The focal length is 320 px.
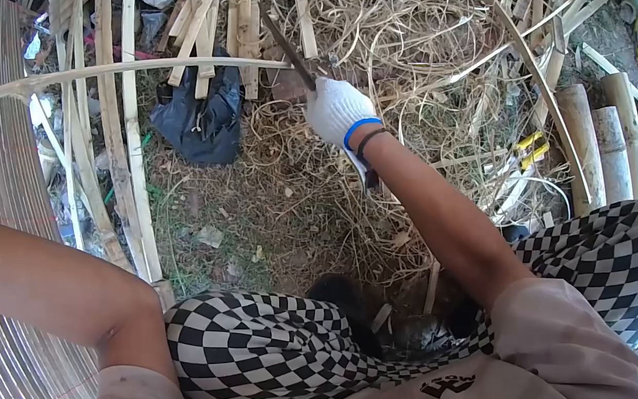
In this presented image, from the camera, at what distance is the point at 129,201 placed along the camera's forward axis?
23.63 inches

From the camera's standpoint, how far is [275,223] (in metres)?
0.614

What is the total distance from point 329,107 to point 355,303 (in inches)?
14.87

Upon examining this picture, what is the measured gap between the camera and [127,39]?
22.97 inches

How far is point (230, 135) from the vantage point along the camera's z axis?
0.573 metres

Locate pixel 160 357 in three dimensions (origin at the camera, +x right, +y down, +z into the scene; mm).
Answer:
(-138, 143, 231)

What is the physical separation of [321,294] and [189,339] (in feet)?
1.238

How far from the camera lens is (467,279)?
354 millimetres

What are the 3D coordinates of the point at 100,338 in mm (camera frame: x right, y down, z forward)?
(-191, 126, 212)

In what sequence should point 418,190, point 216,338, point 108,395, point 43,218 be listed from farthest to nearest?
point 43,218 → point 418,190 → point 216,338 → point 108,395

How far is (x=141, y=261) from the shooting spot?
62.6 centimetres

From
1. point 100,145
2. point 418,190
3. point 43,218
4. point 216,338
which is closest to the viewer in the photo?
point 216,338

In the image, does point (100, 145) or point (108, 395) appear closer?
point (108, 395)

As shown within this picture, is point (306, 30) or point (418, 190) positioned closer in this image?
point (418, 190)

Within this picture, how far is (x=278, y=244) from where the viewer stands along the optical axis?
0.617m

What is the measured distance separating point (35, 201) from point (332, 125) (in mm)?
652

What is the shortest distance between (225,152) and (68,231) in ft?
1.838

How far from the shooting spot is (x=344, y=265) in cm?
61.3

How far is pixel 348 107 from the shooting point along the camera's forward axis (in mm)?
419

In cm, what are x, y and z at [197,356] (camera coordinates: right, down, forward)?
(-10.6, 14.3, 24.5)

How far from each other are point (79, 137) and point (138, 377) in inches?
26.27

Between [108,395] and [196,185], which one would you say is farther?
[196,185]

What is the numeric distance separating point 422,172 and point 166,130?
494 millimetres
